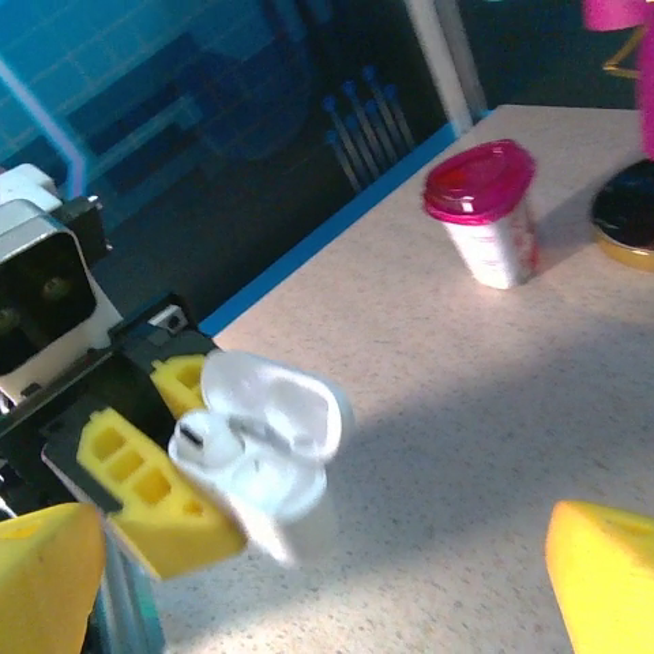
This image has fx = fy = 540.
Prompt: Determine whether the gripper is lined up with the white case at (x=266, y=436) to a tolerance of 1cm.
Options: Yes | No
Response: No

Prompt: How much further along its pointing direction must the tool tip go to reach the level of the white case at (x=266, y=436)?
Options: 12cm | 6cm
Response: 6cm

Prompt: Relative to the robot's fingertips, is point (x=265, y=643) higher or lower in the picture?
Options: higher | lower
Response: lower

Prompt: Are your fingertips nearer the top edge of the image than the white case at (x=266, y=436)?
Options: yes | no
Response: no

